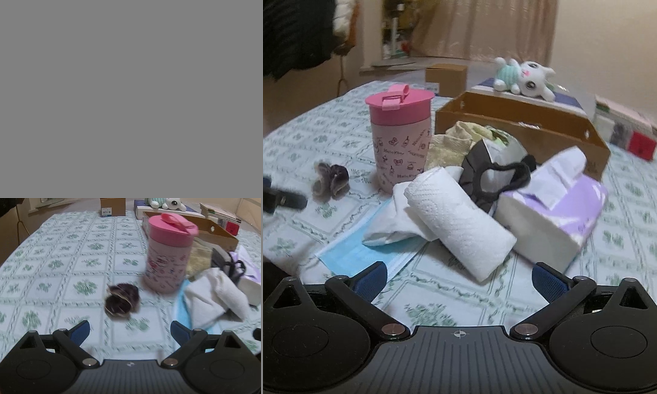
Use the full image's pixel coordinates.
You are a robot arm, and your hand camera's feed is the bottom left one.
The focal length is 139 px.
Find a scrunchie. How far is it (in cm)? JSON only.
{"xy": [121, 302], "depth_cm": 22.1}
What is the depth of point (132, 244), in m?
0.414
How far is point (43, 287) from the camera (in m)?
0.271
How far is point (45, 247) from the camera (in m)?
0.398
